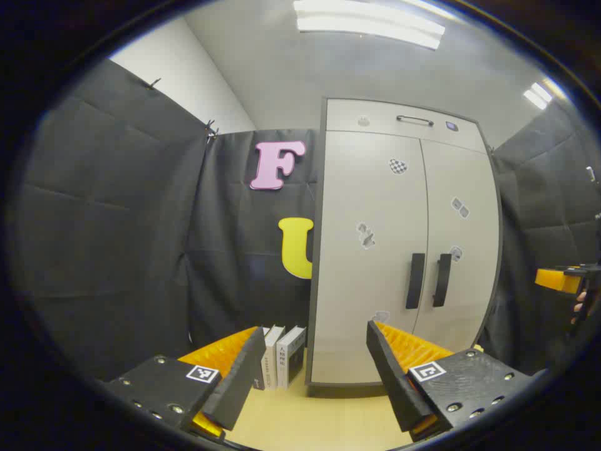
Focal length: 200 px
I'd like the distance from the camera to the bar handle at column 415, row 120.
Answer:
about 48.4 centimetres
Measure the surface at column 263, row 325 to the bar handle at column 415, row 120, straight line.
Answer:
about 126.8 centimetres
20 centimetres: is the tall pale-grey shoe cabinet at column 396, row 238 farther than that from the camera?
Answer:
yes
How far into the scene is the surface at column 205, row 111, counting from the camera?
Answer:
about 136.5 centimetres
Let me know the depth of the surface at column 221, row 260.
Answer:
about 102.8 centimetres
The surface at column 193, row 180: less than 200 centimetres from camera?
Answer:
yes
